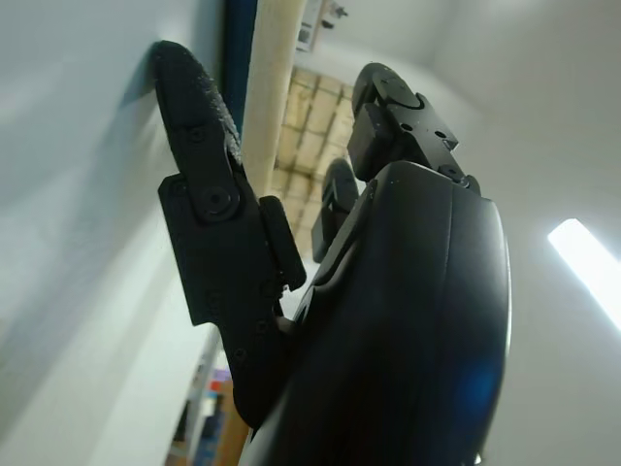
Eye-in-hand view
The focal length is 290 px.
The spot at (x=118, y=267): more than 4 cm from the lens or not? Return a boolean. true
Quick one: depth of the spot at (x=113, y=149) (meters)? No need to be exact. 0.09 m
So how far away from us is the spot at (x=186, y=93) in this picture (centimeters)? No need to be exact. 8 cm
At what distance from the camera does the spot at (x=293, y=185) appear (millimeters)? 3995 mm
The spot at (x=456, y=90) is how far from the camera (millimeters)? 3938 mm
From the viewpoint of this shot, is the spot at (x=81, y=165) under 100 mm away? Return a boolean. true
